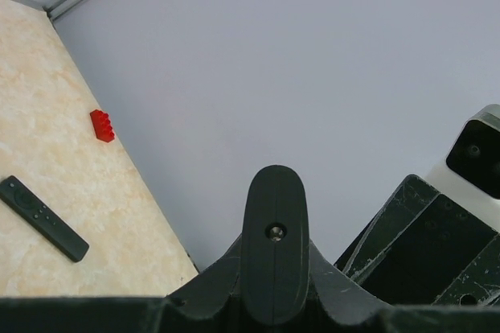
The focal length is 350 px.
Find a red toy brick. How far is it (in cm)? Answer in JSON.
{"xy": [99, 117], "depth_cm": 72.5}
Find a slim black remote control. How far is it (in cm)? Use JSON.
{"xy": [18, 197], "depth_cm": 47.3}
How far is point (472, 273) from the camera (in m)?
0.184
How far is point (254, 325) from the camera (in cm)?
7.7
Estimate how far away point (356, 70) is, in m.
0.759
